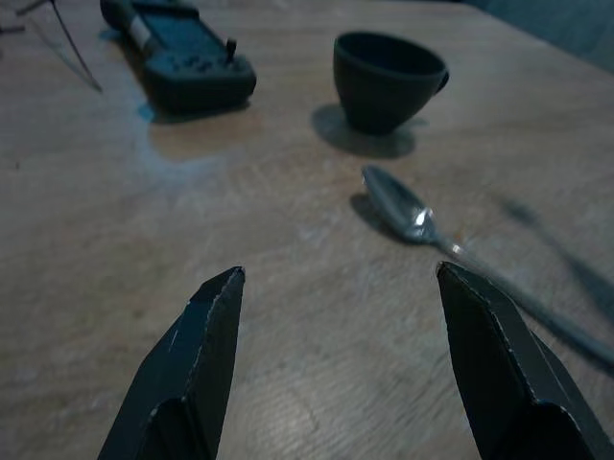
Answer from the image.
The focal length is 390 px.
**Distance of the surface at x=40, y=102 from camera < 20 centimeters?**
no

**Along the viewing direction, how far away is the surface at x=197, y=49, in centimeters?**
Maybe 34.0 centimeters.

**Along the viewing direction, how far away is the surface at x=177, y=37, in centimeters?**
Close to 34.7 centimeters.

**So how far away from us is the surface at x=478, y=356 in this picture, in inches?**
It's 3.3 inches away.

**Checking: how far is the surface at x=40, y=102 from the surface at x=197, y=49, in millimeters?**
approx 129 millimeters

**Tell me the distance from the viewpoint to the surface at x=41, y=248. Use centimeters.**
Estimated at 20.0 centimeters.

